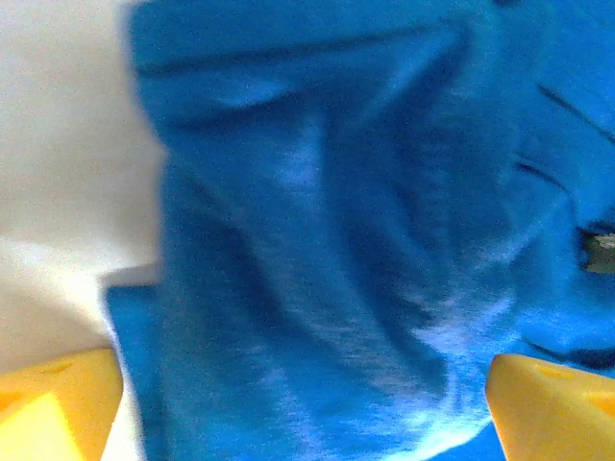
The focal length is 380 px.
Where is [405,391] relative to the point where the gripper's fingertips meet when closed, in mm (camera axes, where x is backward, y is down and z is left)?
(-1, 5, -25)

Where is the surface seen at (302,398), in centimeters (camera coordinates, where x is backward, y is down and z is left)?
(-9.0, 3.9, 0.0)

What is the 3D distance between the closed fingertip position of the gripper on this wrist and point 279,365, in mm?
9

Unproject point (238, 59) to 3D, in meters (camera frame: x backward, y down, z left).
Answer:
(-0.074, -0.034, 0.012)

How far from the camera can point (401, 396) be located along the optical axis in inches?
3.70

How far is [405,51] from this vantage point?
3.10 inches

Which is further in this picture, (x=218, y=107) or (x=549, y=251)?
(x=549, y=251)

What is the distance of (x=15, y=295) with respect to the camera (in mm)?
80

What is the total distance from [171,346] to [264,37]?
0.230ft

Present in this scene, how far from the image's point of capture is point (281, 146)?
0.078 metres

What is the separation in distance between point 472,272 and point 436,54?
5.1cm

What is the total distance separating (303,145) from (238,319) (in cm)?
4.1

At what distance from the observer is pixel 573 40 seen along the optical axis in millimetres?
92

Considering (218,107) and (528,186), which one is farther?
(528,186)

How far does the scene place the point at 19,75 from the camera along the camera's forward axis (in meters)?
0.067

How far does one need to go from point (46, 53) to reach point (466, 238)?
0.096m

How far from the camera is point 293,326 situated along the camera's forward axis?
0.087m

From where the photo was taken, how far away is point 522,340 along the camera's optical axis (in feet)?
0.374

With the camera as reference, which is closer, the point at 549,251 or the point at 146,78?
the point at 146,78

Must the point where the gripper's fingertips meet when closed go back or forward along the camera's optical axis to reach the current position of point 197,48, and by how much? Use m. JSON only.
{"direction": "back", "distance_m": 0.022}

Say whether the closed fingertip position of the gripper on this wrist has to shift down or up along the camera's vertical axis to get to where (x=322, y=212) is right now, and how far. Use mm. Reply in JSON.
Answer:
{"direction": "up", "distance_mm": 39}

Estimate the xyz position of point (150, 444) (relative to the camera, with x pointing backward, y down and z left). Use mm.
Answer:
(-100, 56, 40)

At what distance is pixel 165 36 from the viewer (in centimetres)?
7.1

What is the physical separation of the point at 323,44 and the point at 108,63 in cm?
4.2

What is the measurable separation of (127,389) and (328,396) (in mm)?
51
